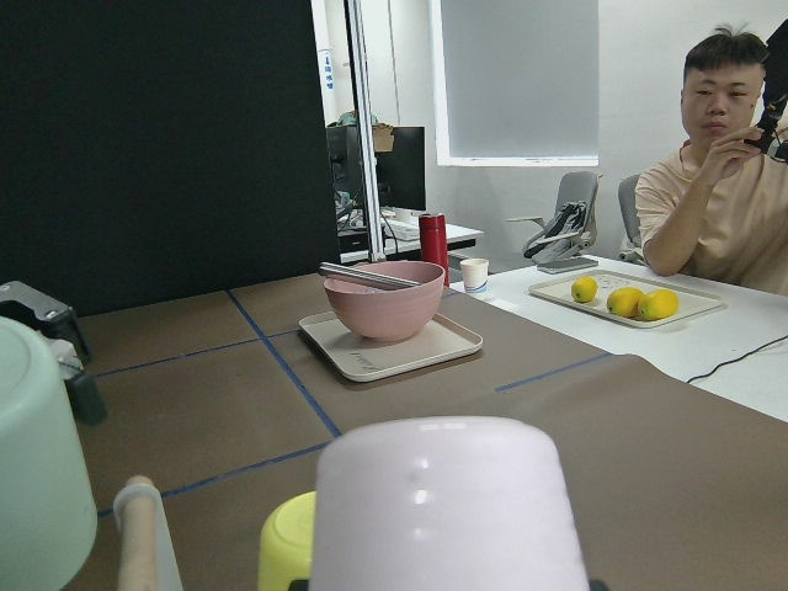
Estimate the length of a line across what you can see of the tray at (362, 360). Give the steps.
True size ≈ 24.7 cm
Edge pixels: (317, 346), (477, 349)
Apparent size = √((477 - 317)² + (349 - 346)²) = 160 px
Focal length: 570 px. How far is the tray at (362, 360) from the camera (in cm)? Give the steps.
Depth = focal length × true size / apparent size = 570 × 24.7 / 160 = 88.0 cm
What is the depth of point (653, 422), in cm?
60.8
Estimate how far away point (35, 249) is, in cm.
117.5
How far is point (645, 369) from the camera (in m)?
0.734
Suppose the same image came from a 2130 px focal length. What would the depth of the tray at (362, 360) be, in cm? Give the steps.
Depth = focal length × true size / apparent size = 2130 × 24.7 / 160 = 328.8 cm
